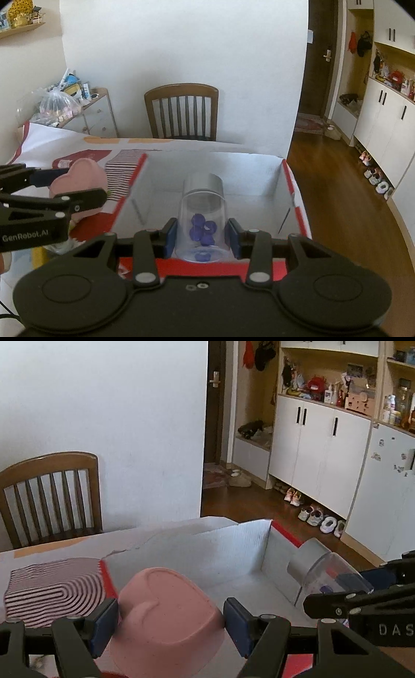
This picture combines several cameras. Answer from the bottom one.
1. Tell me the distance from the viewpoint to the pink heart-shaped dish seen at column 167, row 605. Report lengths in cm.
12.7 centimeters.
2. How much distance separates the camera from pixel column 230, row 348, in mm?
2708 millimeters.
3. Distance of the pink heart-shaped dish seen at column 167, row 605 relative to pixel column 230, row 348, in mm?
3197 millimeters.
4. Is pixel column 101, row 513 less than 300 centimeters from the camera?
Yep.
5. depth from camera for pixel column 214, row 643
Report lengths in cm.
12.7 centimeters.
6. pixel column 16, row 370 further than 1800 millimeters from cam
Nope.
